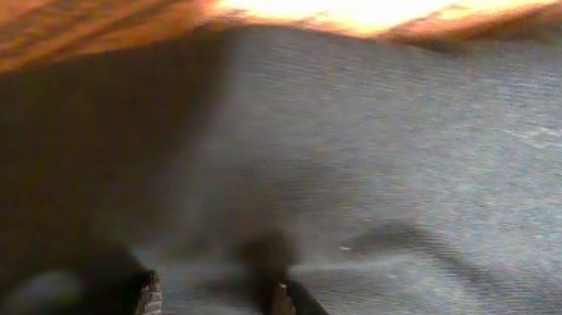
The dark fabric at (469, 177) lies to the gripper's right.
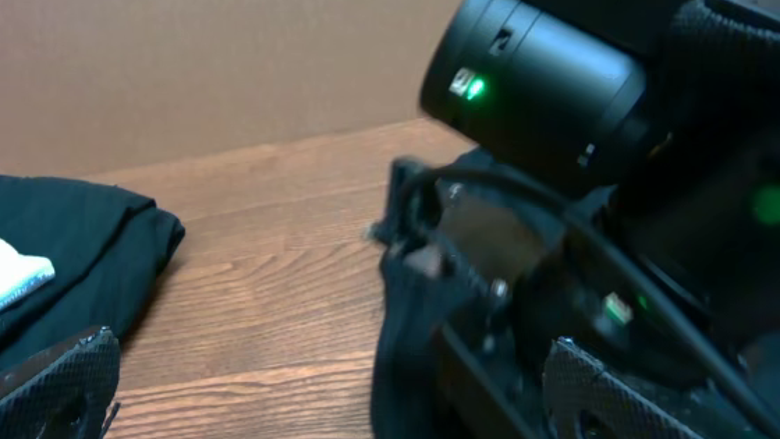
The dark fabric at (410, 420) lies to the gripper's right.
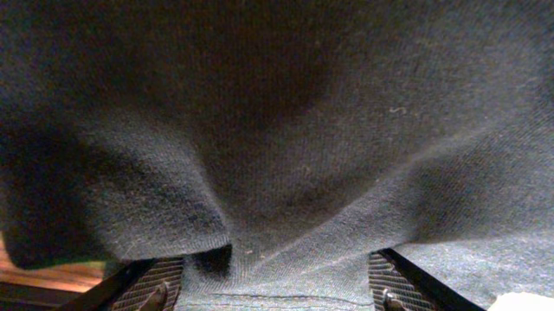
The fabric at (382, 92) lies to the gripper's right.
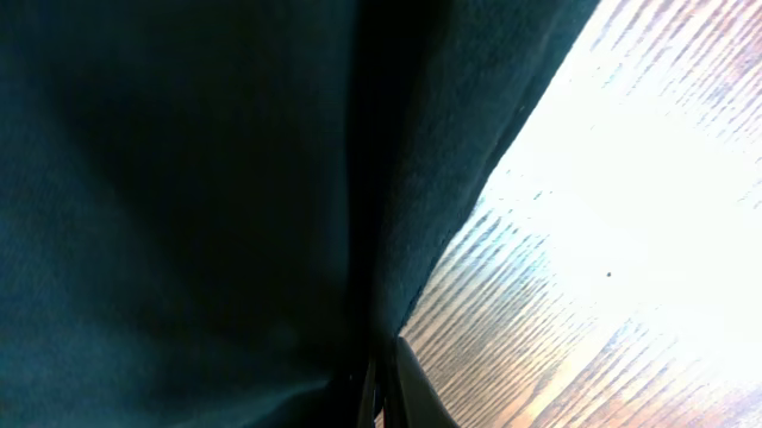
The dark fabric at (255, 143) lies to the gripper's left.
